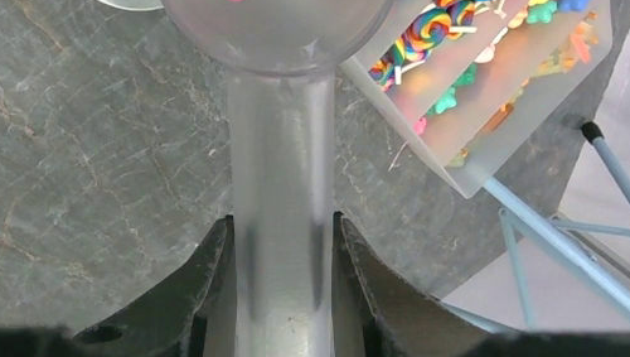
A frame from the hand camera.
1. Is the spot at pixel (363, 167) located more distant from the camera compared to the spot at pixel (255, 186)? True or false?
True.
2. What's the z-distance of the spot at pixel (253, 150) from the camera?
The spot at pixel (253, 150) has a depth from the camera of 12.8 centimetres.
3. From the camera's point of view, which is nearer: the spot at pixel (271, 193) or the spot at pixel (97, 130)?
Comparing how far the spot at pixel (271, 193) and the spot at pixel (97, 130) are from the camera, the nearer is the spot at pixel (271, 193).
4. Straight-line distance, the spot at pixel (363, 167) to the spot at pixel (265, 259)?
The 3D distance between the spot at pixel (363, 167) and the spot at pixel (265, 259) comes to 31.7 centimetres.
5. What distance is the spot at pixel (277, 284) from the camera at?
The depth of the spot at pixel (277, 284) is 13.5 centimetres.
